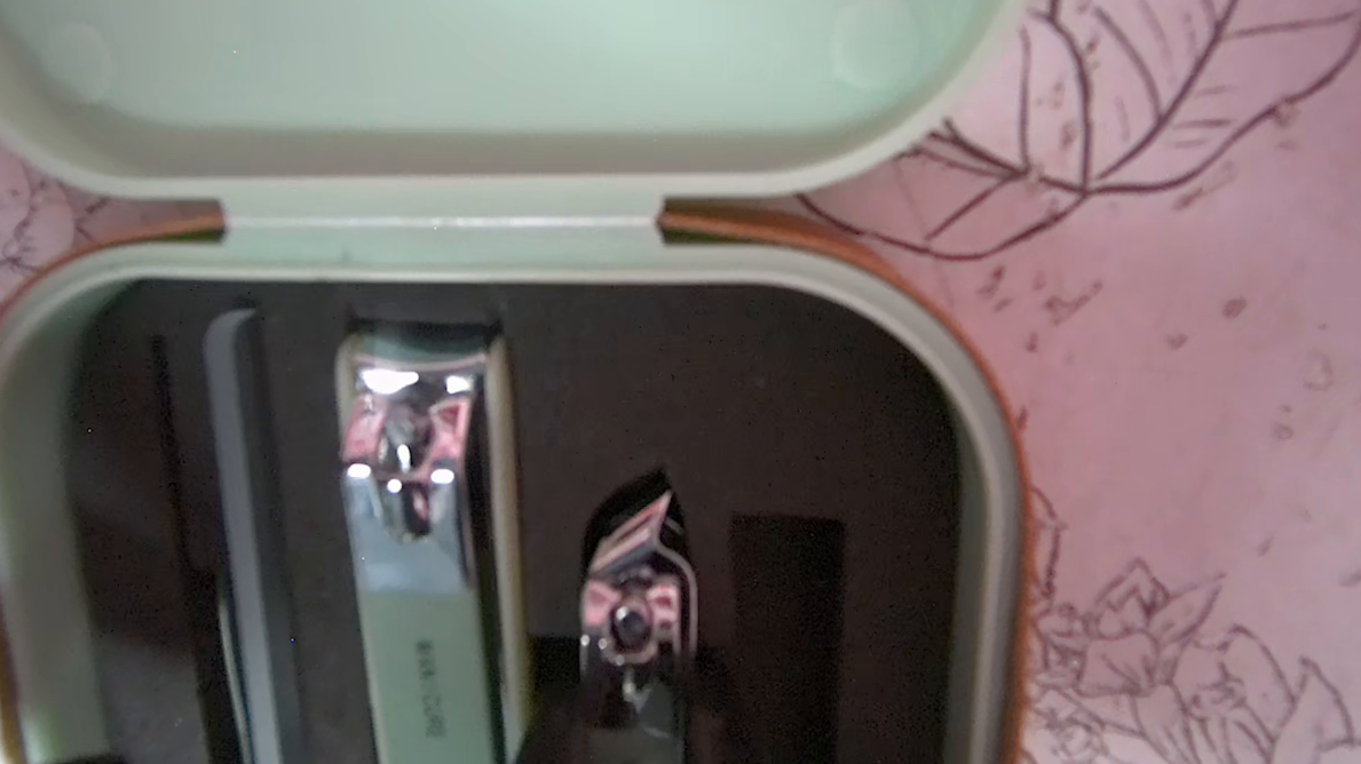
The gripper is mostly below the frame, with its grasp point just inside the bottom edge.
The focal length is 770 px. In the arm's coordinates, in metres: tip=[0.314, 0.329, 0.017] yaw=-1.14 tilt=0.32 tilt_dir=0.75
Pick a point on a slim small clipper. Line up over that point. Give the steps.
Slim small clipper: pixel (632, 625)
Spot straight below the gripper: (641, 713)
Offset right in the picture ≈ -0.001 m
Offset up in the picture ≈ 0.018 m
Picture right, in the arm's axes = (cos(yaw), sin(yaw)) = (cos(-1.14), sin(-1.14)) = (0.418, -0.909)
Picture up, in the arm's axes = (-sin(yaw), cos(yaw)) = (0.909, 0.418)
Move = offset right * picture right + offset up * picture up = -0.001 * (0.418, -0.909) + 0.018 * (0.909, 0.418) = (0.016, 0.008) m
Goal = tip + move = (0.314, 0.329) + (0.016, 0.008) = (0.330, 0.337) m
Distance to move = sqrt(0.016^2 + 0.008^2) = 0.018 m
Lined up already (within 0.02 m)? 0.018 < 0.02, so yes
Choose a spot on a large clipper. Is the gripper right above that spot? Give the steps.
Large clipper: pixel (422, 613)
Spot straight below the gripper: (641, 713)
Offset right in the picture ≈ -0.023 m
Offset up in the picture ≈ 0.018 m
Picture right, in the arm's axes = (cos(yaw), sin(yaw)) = (cos(-1.14), sin(-1.14)) = (0.418, -0.909)
Picture up, in the arm's axes = (-sin(yaw), cos(yaw)) = (0.909, 0.418)
Move = offset right * picture right + offset up * picture up = -0.023 * (0.418, -0.909) + 0.018 * (0.909, 0.418) = (0.007, 0.028) m
Goal = tip + move = (0.314, 0.329) + (0.007, 0.028) = (0.321, 0.357) m
Distance to move = sqrt(0.007^2 + 0.028^2) = 0.029 m
Lined up (within 0.02 m)? 0.029 >= 0.02, so no
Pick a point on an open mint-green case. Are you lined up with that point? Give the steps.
Open mint-green case: pixel (987, 554)
Spot straight below the gripper: (641, 713)
Offset right in the picture ≈ 0.035 m
Offset up in the picture ≈ 0.028 m
Picture right, in the arm's axes = (cos(yaw), sin(yaw)) = (cos(-1.14), sin(-1.14)) = (0.418, -0.909)
Picture up, in the arm's axes = (-sin(yaw), cos(yaw)) = (0.909, 0.418)
Move = offset right * picture right + offset up * picture up = 0.035 * (0.418, -0.909) + 0.028 * (0.909, 0.418) = (0.040, -0.020) m
Goal = tip + move = (0.314, 0.329) + (0.040, -0.020) = (0.354, 0.309) m
Distance to move = sqrt(0.040^2 + (-0.020)^2) = 0.045 m
Lined up (within 0.02 m)? 0.045 >= 0.02, so no
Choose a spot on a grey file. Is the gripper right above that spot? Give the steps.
Grey file: pixel (245, 550)
Spot straight below the gripper: (641, 713)
Offset right in the picture ≈ -0.043 m
Offset up in the picture ≈ 0.024 m
Picture right, in the arm's axes = (cos(yaw), sin(yaw)) = (cos(-1.14), sin(-1.14)) = (0.418, -0.909)
Picture up, in the arm's axes = (-sin(yaw), cos(yaw)) = (0.909, 0.418)
Move = offset right * picture right + offset up * picture up = -0.043 * (0.418, -0.909) + 0.024 * (0.909, 0.418) = (0.004, 0.049) m
Goal = tip + move = (0.314, 0.329) + (0.004, 0.049) = (0.318, 0.378) m
Distance to move = sqrt(0.004^2 + 0.049^2) = 0.049 m
Lined up (within 0.02 m)? 0.049 >= 0.02, so no
